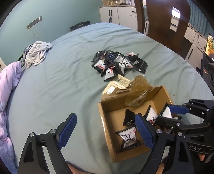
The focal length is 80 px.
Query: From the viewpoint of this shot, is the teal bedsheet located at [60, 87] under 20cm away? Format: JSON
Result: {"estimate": false}
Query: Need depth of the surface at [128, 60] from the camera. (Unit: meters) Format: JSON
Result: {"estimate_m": 0.285}
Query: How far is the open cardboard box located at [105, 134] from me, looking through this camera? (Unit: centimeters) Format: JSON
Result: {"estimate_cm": 14.0}
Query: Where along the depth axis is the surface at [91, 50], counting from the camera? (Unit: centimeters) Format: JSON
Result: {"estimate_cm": 39.8}
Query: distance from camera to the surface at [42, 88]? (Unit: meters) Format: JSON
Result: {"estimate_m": 0.304}
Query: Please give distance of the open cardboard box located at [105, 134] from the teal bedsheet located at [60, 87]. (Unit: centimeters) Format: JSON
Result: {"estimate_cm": 25.7}
